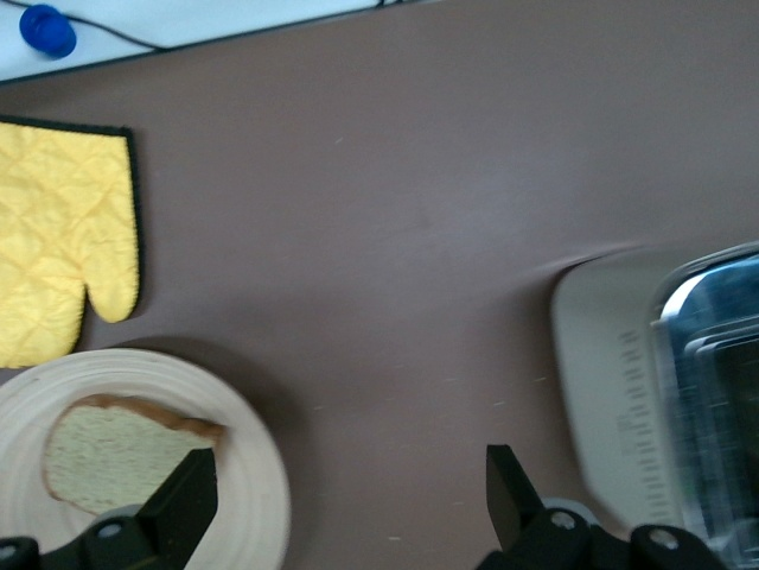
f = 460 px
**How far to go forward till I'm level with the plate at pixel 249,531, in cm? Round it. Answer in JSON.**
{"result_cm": 24}

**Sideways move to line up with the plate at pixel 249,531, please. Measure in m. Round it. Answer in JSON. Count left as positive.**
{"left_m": 0.11}

